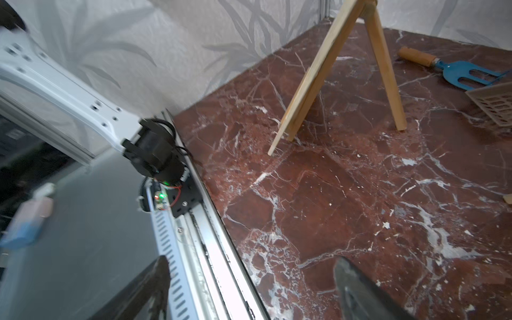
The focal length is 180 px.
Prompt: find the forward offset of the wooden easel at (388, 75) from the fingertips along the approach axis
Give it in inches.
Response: Around 10.4 inches to go.

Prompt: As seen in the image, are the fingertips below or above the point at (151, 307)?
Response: In the image, the fingertips are above the point at (151, 307).

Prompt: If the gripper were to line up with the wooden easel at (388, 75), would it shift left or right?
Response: Pretty sure it's right.

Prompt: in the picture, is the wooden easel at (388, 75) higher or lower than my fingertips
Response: In the picture, the wooden easel at (388, 75) appears higher than the fingertips.

